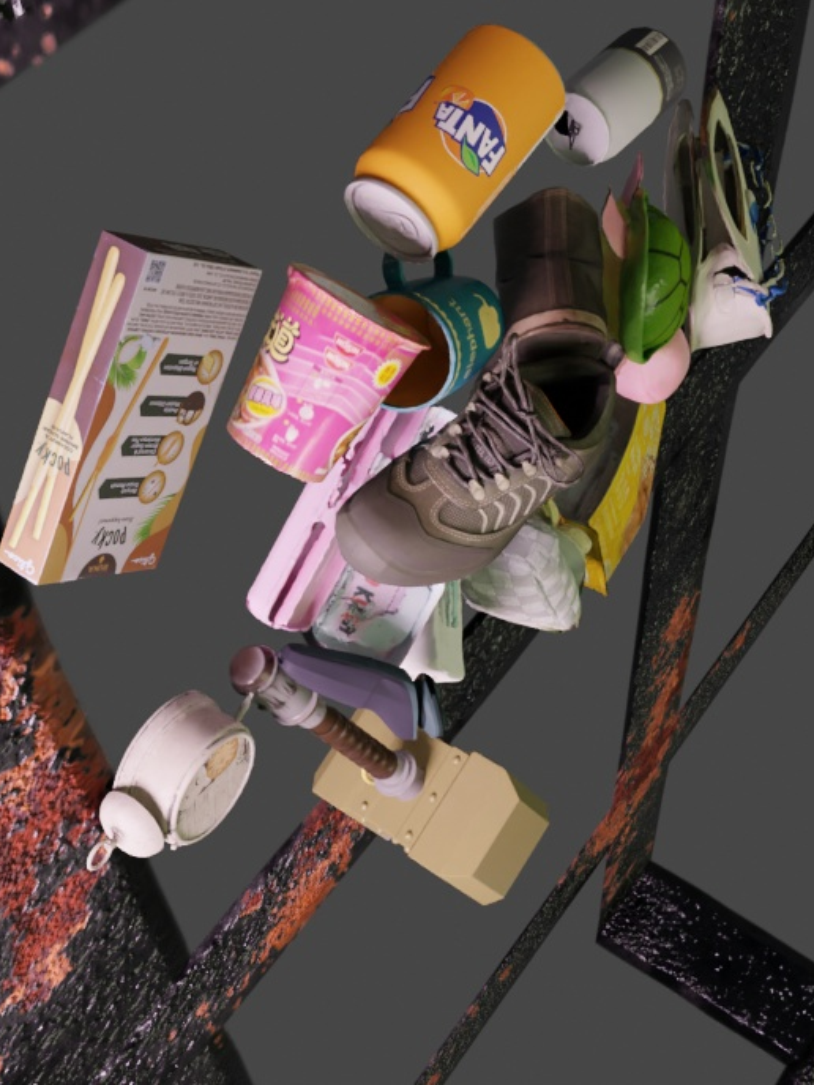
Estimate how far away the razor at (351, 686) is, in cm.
105.3
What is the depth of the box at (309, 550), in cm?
106.1
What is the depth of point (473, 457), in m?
0.914
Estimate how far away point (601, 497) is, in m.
1.420
